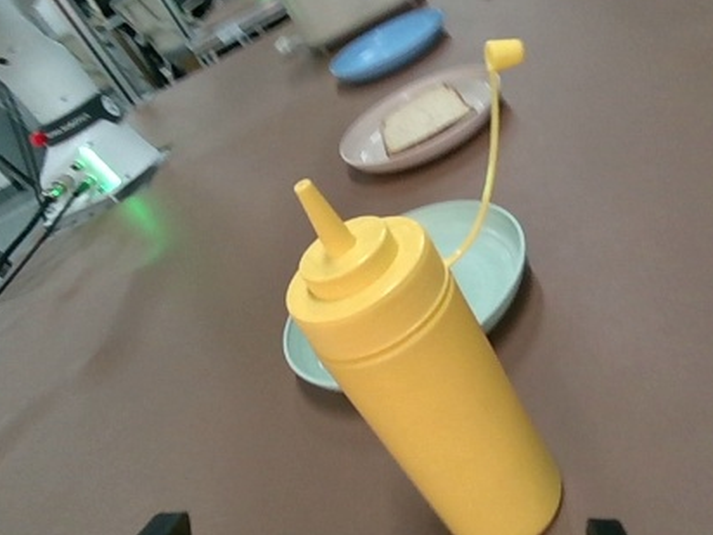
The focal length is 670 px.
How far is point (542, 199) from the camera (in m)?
0.554
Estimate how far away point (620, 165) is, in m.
0.542
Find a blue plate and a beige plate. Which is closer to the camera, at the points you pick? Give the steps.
Blue plate: at (402, 38), depth ≈ 103.4 cm
Beige plate: at (362, 151), depth ≈ 77.2 cm
Comparison: 77.2 < 103.4
Closer to the camera: beige plate
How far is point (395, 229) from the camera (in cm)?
25.4
